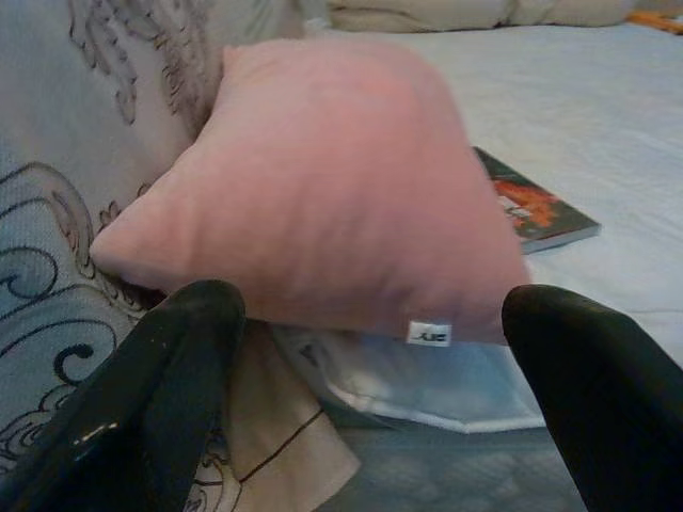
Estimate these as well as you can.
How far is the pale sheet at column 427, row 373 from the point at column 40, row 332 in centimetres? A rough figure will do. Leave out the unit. 24
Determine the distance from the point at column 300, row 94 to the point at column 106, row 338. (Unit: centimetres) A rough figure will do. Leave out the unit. 19
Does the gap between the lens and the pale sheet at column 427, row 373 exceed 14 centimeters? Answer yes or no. yes
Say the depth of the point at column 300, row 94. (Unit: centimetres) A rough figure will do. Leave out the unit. 28
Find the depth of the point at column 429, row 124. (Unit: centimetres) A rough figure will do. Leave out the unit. 30
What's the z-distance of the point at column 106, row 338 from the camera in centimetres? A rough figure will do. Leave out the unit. 21
